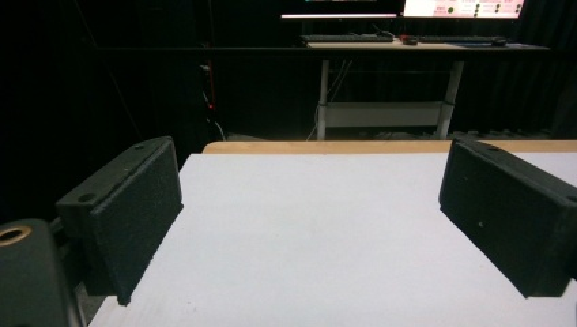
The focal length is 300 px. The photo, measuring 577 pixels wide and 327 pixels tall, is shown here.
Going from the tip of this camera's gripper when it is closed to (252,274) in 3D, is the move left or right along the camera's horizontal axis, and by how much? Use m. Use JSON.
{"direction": "left", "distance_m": 0.039}

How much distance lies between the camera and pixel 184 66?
1431mm

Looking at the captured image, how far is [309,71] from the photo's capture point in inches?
81.06

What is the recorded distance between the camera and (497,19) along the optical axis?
1.537 metres

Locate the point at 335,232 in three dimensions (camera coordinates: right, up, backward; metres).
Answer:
(0.046, -0.067, -0.290)

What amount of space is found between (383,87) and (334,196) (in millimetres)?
2024

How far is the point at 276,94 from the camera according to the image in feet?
6.917

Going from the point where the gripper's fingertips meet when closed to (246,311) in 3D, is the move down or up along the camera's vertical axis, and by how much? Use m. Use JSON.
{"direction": "down", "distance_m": 0.103}

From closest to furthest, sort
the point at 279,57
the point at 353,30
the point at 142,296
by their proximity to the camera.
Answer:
1. the point at 142,296
2. the point at 279,57
3. the point at 353,30

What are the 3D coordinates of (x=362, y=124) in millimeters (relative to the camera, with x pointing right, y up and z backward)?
(472, 249, -1888)

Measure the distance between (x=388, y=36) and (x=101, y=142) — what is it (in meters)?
1.447

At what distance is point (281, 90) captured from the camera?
209.5 cm

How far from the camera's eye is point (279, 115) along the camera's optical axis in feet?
7.107

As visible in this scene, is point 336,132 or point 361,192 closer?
point 361,192

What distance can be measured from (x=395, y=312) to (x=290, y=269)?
0.085 m

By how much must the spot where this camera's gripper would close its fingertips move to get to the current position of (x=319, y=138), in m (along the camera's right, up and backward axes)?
(0.182, 0.162, -1.756)

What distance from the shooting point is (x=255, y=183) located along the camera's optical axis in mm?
376

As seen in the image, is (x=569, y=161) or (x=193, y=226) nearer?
(x=193, y=226)

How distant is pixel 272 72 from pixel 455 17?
1.121 meters

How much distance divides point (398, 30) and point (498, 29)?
2.296 ft

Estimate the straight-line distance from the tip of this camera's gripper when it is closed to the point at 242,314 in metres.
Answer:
0.148

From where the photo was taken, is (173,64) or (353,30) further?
(353,30)

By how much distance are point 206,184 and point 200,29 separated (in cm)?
185.8

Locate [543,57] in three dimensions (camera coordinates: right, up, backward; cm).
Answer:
(94.0, 39.0, -108.1)

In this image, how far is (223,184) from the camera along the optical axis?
371 mm

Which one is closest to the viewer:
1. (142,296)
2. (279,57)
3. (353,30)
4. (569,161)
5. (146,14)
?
(142,296)

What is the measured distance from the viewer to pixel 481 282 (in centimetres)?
23.4
